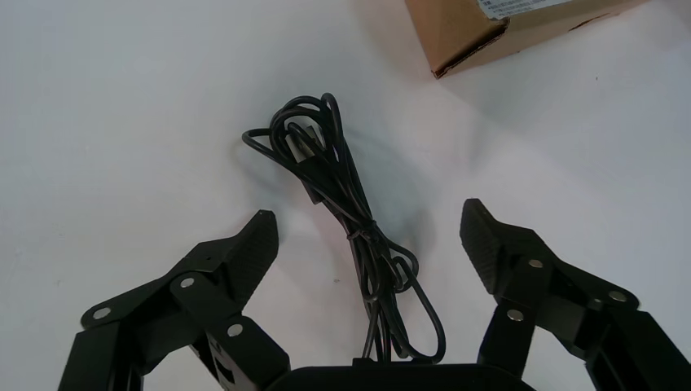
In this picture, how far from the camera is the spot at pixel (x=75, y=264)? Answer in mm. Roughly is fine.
around 148 mm
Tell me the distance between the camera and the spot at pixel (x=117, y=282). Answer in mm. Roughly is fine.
around 152 mm
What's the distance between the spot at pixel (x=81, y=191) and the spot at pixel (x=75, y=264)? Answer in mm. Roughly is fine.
around 31 mm
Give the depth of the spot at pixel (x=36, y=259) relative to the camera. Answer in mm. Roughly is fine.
around 144 mm
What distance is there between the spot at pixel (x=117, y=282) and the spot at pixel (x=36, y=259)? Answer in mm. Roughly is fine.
around 32 mm
